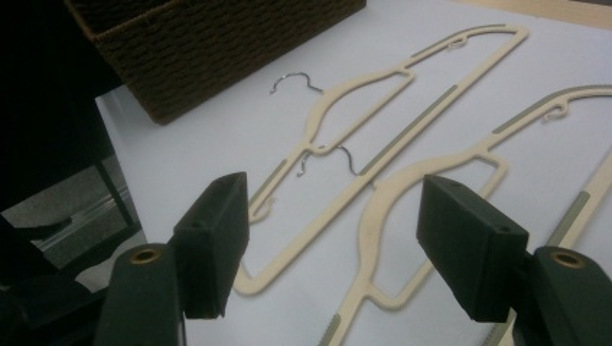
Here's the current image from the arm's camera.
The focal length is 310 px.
In this photo, of the spot at pixel 560,214 and the spot at pixel 451,36, the more distant one is the spot at pixel 451,36.
Straight-line distance, the spot at pixel 233,72 to the spot at pixel 71,78: 100.9 centimeters.
The depth of the spot at pixel 511,32 is 36.9 centimeters.
The camera depth at the spot at pixel 215,286 is 7.1 centimeters.
In camera coordinates, the spot at pixel 322,257 has a depth of 23.4 centimeters.
Straight-line distance, the spot at pixel 215,286 to the spot at pixel 511,32: 44.2 centimeters.
In this image, the depth of the spot at pixel 233,72 is roughly 42.4 centimeters.
